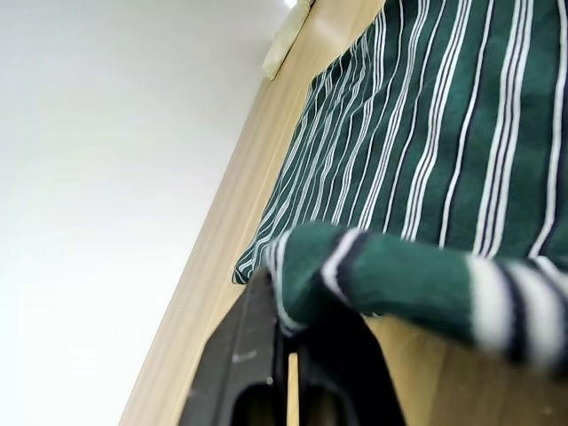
The spot at pixel <539, 276> appears at a camera distance of 0.068 metres.
The spot at pixel <52, 152> appears at a camera distance of 0.554 metres.
The spot at pixel <295, 129> appears at a camera distance of 0.397 metres.
The spot at pixel <281, 149> appears at a camera distance of 0.437 metres.
The spot at pixel <410, 67> appears at a camera distance of 0.205 metres.
